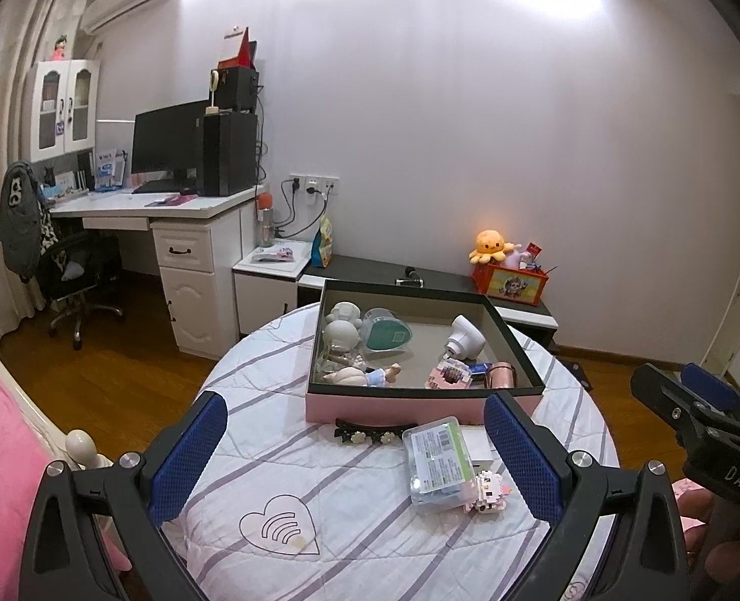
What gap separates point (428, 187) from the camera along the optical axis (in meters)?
1.367

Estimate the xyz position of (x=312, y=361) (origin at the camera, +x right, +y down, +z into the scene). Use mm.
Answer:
(-61, 65, 324)

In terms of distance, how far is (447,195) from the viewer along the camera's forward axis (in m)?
1.372

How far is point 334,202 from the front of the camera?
4.726ft

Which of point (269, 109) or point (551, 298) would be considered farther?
point (551, 298)

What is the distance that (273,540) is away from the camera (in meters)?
0.190

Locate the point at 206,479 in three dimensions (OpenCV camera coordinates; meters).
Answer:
(-0.150, 0.167, 0.224)

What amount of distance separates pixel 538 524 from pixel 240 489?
0.291 meters

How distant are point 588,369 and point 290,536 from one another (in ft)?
6.650

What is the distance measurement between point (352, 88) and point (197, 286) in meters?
1.103

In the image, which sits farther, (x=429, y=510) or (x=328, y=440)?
(x=328, y=440)

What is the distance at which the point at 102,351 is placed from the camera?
116.6 centimetres

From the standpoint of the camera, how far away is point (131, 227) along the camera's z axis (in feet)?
3.269

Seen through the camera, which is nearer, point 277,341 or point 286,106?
point 277,341

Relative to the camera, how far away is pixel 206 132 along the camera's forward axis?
3.259 ft

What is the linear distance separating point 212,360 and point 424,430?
1.316m

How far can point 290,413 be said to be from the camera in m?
0.318
